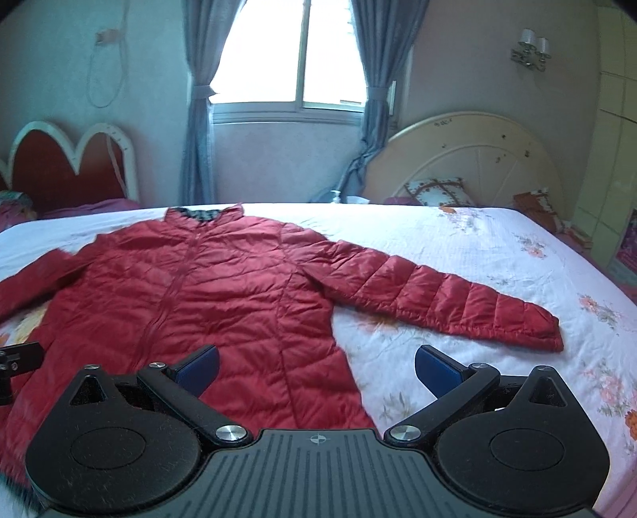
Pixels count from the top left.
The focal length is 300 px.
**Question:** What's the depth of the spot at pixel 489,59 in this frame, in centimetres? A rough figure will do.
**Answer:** Maybe 124 cm.

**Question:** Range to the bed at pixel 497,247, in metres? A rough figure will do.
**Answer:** Roughly 0.64 m from the viewpoint.

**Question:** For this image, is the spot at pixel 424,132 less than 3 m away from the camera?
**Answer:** Yes

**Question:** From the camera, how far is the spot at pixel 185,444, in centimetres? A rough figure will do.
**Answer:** Around 5 cm.

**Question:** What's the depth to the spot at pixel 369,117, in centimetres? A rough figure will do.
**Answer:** 135 cm.

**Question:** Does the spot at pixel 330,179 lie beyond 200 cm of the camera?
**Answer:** No

